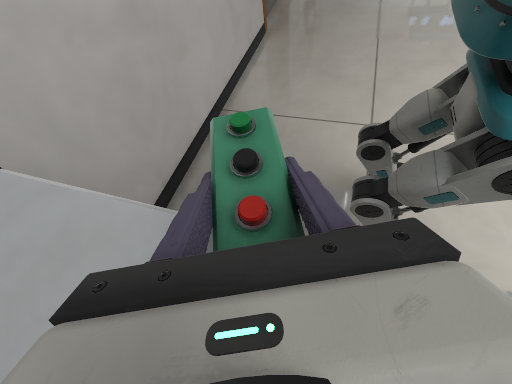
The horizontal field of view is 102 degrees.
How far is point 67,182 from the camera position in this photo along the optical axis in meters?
0.76

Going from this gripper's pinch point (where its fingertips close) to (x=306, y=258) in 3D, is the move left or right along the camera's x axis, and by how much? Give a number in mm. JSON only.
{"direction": "right", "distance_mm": 22}

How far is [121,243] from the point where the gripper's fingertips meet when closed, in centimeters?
23.9

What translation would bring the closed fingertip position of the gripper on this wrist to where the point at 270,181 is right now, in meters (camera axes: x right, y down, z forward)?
(0.017, 0.008, -0.042)

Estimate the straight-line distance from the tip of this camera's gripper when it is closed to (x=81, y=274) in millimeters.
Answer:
288

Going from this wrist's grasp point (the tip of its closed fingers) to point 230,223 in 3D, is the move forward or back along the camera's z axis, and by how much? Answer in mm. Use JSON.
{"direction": "back", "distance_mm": 56}

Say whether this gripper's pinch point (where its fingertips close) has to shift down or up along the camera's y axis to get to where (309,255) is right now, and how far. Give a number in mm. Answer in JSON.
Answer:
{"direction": "down", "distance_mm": 38}

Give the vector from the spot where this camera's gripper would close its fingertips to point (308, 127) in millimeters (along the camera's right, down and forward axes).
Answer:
(377, -441, 1265)

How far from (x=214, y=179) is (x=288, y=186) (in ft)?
0.20

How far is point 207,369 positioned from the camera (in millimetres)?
45

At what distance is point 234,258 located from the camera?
7.5cm

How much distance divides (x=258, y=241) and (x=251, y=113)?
132 mm

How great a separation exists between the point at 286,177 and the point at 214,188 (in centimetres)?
6.0

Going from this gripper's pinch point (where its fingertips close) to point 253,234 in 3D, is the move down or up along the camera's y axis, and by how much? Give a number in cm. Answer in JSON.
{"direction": "down", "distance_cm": 4.6}

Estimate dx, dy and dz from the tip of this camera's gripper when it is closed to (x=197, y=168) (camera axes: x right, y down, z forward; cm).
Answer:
(-39.4, -14.4, 120.9)

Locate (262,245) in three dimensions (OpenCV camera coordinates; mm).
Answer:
(2, 20, 78)

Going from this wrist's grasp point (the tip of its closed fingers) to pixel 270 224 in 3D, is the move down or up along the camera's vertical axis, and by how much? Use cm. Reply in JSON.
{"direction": "down", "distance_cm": 4.0}

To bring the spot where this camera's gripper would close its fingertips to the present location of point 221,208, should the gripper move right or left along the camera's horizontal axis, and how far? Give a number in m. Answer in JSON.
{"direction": "left", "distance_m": 0.021}

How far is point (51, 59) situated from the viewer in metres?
0.65

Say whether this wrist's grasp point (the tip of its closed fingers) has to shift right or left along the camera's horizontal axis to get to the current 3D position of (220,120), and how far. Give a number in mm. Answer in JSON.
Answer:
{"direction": "left", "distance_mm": 31}
